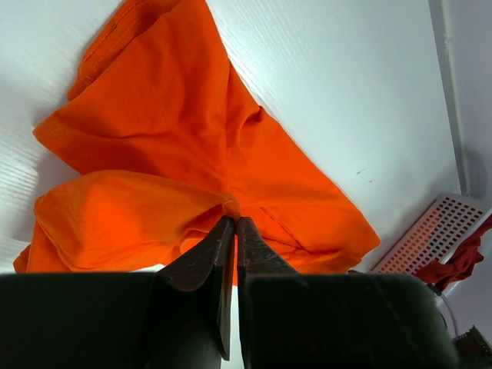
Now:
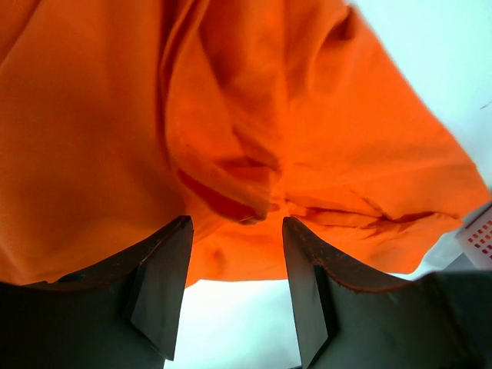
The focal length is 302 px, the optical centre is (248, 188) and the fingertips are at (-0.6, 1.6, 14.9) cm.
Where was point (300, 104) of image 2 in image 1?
[233, 151]
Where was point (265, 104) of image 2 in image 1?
[214, 149]
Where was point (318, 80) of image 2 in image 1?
[243, 140]
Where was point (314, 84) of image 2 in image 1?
[240, 141]
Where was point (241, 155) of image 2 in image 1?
[198, 176]
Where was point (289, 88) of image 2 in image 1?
[227, 142]
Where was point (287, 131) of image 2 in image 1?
[226, 166]
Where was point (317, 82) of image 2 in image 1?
[242, 141]
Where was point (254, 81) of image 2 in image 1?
[209, 135]
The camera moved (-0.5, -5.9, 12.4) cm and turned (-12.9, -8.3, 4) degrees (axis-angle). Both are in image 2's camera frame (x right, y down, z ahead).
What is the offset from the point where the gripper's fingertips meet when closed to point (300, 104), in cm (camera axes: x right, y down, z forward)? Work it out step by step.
Same point in image 1: (233, 151)
Lens distortion: small
With the camera's turn undone = (233, 151) rotated by (12.9, 8.3, -4) degrees = (272, 78)
Disparity in x = 272 − 300 = -28 px
Pixels from centre = 272 − 248 = 24 px
Depth = (focal length × move right − pixels from centre × move ahead) ÷ disparity = (302 × (-0.5) − 24 × 12.4) ÷ (-28) = (-151 − 297.6) ÷ (-28) = -448.6 ÷ (-28) = 16.0 cm
Right of the camera = (x − centre x) × depth ÷ focal length = (300 − 248) × 16.0 ÷ 302 = 2.8 cm
Down from the camera = (y − centre y) × depth ÷ focal length = (104 − 188) × 16.0 ÷ 302 = -4.5 cm
Offset = (right, down, depth) − fingertips = (2.8, -4.5, 16.0) − (-0.6, 1.6, 14.9) = (3.4, -6.1, 1.1) cm
Between the fingers? no
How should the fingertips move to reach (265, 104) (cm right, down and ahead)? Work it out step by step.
Same point in image 1: (214, 149)
Lens distortion: small
With the camera's turn undone = (214, 149) rotated by (12.9, 8.3, -4) degrees = (252, 78)
Disparity in y = 78 − 104 = -26 px
Pixels from centre = 78 − 188 = -110 px
Depth = (focal length × move down − pixels from centre × move ahead) ÷ disparity = (302 × (-5.9) − (-110) × 12.4) ÷ (-26) = (-1781.8 − (-1364)) ÷ (-26) = -417.8 ÷ (-26) = 16.1 cm
Right of the camera = (x − centre x) × depth ÷ focal length = (265 − 248) × 16.1 ÷ 302 = 0.9 cm
Down from the camera = (y − centre y) × depth ÷ focal length = (104 − 188) × 16.1 ÷ 302 = -4.5 cm
Offset = (right, down, depth) − fingertips = (0.9, -4.5, 16.1) − (-0.6, 1.6, 14.9) = (1.5, -6.1, 1.2) cm
Between the fingers? no
